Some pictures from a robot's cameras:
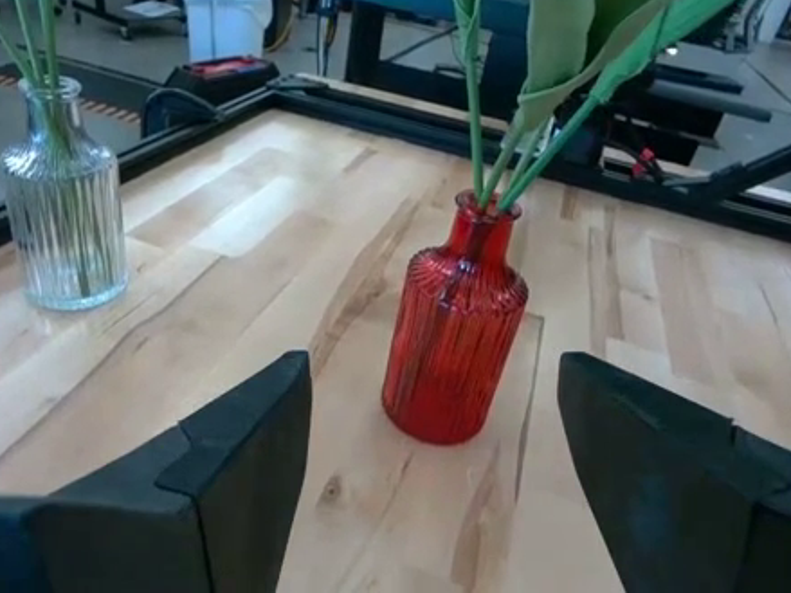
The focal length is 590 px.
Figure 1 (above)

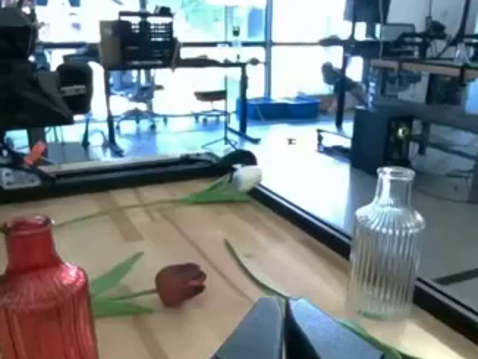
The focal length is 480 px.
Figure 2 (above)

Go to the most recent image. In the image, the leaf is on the left.
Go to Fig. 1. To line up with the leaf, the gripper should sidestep right.
